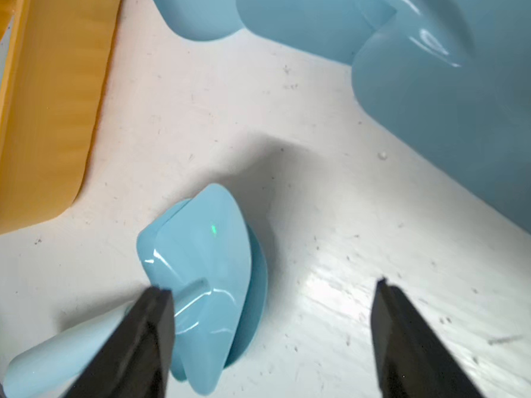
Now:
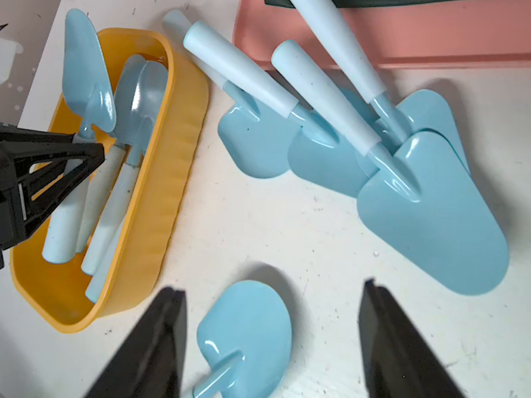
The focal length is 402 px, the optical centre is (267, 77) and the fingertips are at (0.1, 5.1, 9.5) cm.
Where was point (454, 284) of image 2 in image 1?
out of view
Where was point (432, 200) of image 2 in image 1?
[497, 60]
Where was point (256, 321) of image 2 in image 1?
[216, 243]
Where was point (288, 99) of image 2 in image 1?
out of view
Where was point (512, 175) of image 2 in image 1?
out of view
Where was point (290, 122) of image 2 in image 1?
out of view
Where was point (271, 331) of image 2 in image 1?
[236, 260]
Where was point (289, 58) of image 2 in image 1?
out of view
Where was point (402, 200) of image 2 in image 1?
[435, 64]
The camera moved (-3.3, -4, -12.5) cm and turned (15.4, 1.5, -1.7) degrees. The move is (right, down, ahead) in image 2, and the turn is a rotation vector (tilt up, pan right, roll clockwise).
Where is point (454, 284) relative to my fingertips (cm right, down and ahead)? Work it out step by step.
Same point in image 1: out of view, so can't triangulate
Depth by eye ≈ 22.1 cm
Right of the camera ≈ 10.3 cm
Down from the camera ≈ 10.7 cm
From the fingertips = (right, down, depth) - fingertips = (10.3, 10.7, 22.1) - (0.1, 5.1, 9.5) = (10.2, 5.6, 12.6) cm
Between the fingers? no
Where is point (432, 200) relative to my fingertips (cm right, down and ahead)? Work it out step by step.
Same point in image 1: (497, 60)
Lens distortion: small
Without the rotation = (497, 60) rotated by (-15.4, -1.5, 1.7) degrees = (488, 176)
Parallax in x = 488 - 432 = 56 px
Pixels from centre = 488 - 267 = 221 px
Depth = (focal length × move right - pixels from centre × move ahead) / parallax = (402 × (-3.3) - 221 × (-12.5)) / 56 = (-1326.6 - (-2762.5)) / 56 = 1435.9 / 56 = 25.6 cm
Right of the camera ≈ 10.5 cm
Down from the camera ≈ 7.3 cm
From the fingertips = (right, down, depth) - fingertips = (10.5, 7.3, 25.6) - (0.1, 5.1, 9.5) = (10.4, 2.2, 16.1) cm
Between the fingers? no
